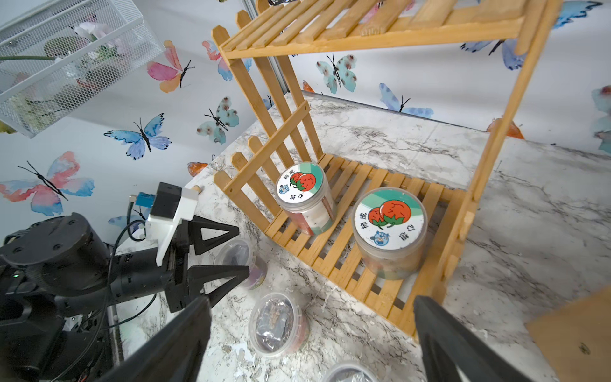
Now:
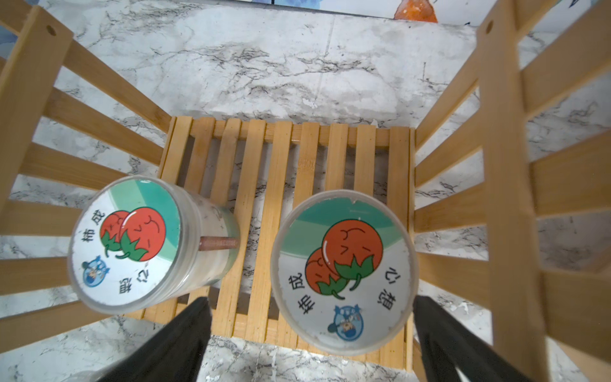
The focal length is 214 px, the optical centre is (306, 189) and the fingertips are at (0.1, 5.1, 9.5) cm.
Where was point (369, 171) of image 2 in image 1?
[430, 209]
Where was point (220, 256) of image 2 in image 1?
[325, 215]
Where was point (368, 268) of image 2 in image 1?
[399, 221]
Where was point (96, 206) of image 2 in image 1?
[292, 168]
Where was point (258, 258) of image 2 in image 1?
[341, 233]
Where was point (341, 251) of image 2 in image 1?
[389, 211]
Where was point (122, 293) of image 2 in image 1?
[290, 199]
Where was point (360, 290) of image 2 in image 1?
[392, 228]
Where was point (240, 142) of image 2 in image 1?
[353, 174]
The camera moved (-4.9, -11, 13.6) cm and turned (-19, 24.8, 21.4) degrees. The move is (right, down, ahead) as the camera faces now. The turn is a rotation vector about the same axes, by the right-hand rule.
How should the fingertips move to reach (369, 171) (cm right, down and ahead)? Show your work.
In image 1: (430, 209)
Lens distortion: small
Without the rotation = (430, 209) rotated by (19, -24.8, -21.4) degrees = (316, 113)
Disparity in y = 113 - 171 = -58 px
Pixels from centre = 113 - 189 = -76 px
Depth = (focal length * move down - pixels from centre * move ahead) / disparity = (214 * (-11) - (-76) * 13.6) / (-58) = (-2354 - (-1033.6)) / (-58) = -1320.4 / (-58) = 22.8 cm
Right of the camera = (x - centre x) * depth / focal length = (369 - 306) * 22.8 / 214 = 6.7 cm
Down from the camera = (y - centre y) * depth / focal length = (171 - 189) * 22.8 / 214 = -1.9 cm
From the fingertips = (right, down, depth) - fingertips = (6.7, -1.9, 22.8) - (0.1, 5.1, 9.5) = (6.6, -7.0, 13.3) cm
Would closing now pinch that exact spot? no
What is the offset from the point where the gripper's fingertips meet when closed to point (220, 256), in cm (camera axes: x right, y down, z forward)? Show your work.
In image 1: (325, 215)
Lens distortion: small
Without the rotation = (325, 215) rotated by (19, -24.8, -21.4) degrees = (225, 152)
Disparity in y = 152 - 256 = -104 px
Pixels from centre = 152 - 189 = -37 px
Depth = (focal length * move down - pixels from centre * move ahead) / disparity = (214 * (-11) - (-37) * 13.6) / (-104) = (-2354 - (-503.2)) / (-104) = -1850.8 / (-104) = 17.8 cm
Right of the camera ≈ -7.2 cm
Down from the camera ≈ 5.2 cm
From the fingertips = (right, down, depth) - fingertips = (-7.2, 5.2, 17.8) - (0.1, 5.1, 9.5) = (-7.3, 0.1, 8.3) cm
Would closing now pinch that exact spot? no
